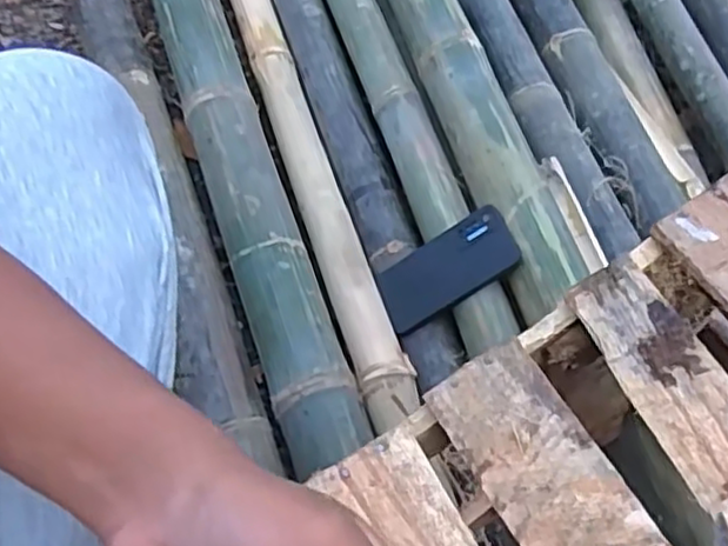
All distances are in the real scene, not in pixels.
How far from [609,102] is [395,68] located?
262 mm

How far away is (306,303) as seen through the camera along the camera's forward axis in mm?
804

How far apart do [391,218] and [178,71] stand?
0.344m

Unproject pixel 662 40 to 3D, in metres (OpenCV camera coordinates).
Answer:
(0.416, -0.324, 1.032)

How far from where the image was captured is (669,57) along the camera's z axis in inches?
40.07

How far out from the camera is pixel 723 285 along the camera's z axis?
1.222 ft

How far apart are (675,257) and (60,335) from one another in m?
0.296

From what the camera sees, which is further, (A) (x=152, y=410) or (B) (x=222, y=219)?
(B) (x=222, y=219)

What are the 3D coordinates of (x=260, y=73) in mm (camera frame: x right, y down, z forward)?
(-132, -260, 1026)

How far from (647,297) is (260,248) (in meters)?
0.525

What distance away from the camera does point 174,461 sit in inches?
11.53

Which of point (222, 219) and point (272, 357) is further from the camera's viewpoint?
point (222, 219)

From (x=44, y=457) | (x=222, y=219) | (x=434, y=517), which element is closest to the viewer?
(x=44, y=457)

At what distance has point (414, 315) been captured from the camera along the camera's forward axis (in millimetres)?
821

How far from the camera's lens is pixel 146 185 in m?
0.513

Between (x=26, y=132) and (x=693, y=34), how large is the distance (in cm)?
87.0

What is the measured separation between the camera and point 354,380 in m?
0.787

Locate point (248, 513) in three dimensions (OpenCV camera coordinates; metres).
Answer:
(-0.038, 0.080, 0.264)

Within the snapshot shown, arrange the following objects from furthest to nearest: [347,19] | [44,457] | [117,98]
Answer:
1. [347,19]
2. [117,98]
3. [44,457]

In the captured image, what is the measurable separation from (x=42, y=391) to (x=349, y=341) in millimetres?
491

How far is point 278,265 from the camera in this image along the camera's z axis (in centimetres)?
82.9

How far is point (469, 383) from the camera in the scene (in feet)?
1.264
